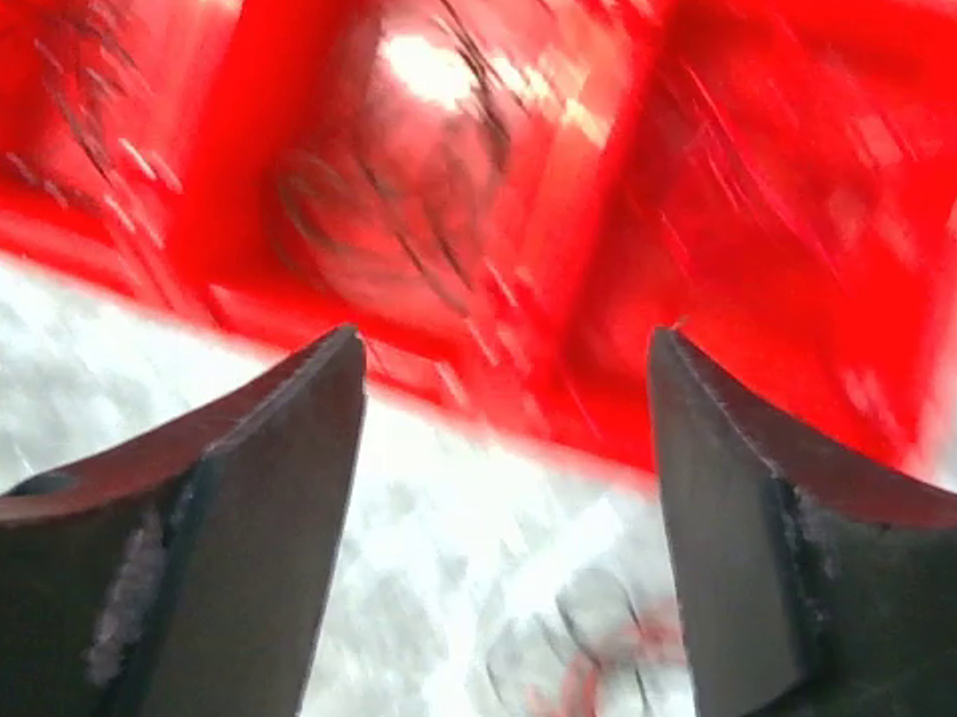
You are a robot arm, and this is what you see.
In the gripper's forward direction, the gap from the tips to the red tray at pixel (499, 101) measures 0.151 m.
